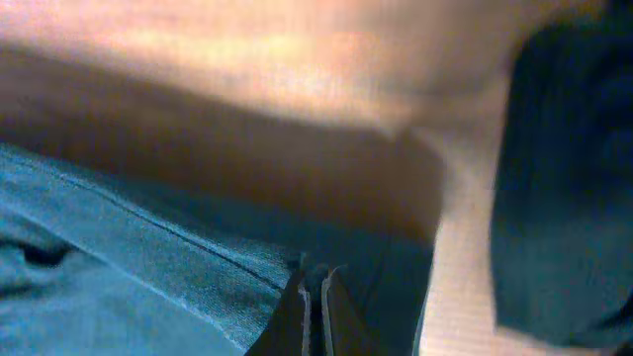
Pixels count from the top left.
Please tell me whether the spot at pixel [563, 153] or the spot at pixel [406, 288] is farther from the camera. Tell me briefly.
That's the spot at pixel [406, 288].
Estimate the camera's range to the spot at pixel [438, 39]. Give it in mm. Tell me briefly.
It's about 141 millimeters away.
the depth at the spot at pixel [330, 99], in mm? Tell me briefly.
The spot at pixel [330, 99] sits about 157 millimeters away.
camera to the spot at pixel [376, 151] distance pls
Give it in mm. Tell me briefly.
Around 156 millimeters.
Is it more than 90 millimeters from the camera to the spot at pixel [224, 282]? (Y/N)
Y
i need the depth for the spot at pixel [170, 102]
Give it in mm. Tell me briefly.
Depth: 177 millimeters.
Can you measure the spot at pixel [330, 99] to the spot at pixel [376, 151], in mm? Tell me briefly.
I'd say 34 millimeters.
